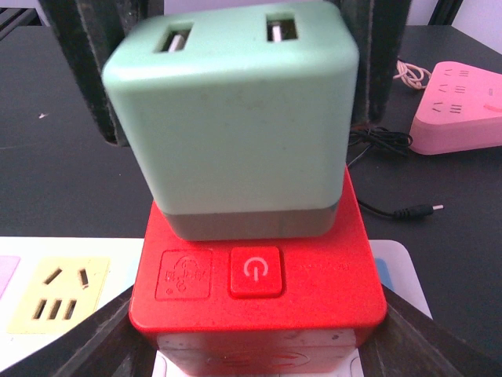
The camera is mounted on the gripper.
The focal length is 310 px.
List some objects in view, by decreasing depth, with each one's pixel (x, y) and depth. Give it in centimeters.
- black cable: [398, 143], 26.1 cm
- pink power strip: [460, 108], 26.0 cm

